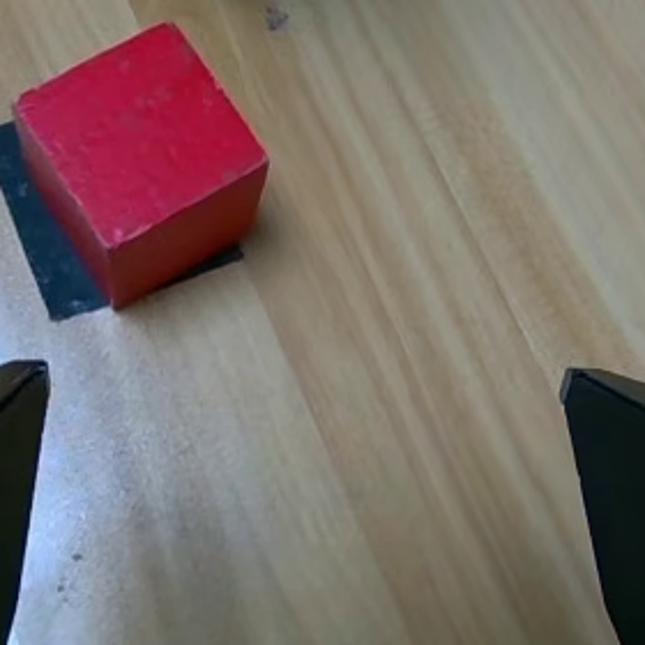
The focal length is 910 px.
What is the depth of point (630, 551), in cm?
11.0
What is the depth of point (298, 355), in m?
0.221
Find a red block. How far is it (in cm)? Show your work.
Location: (146, 162)
Edges: (87, 62), (203, 258)
Apparent span = √((203 − 87)² + (258 − 62)²) = 228 px
True span ≈ 5.2 cm
Depth = focal length × true span ÷ apparent span = 910 × 5.2 ÷ 228 = 20.8 cm
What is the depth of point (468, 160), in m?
0.241
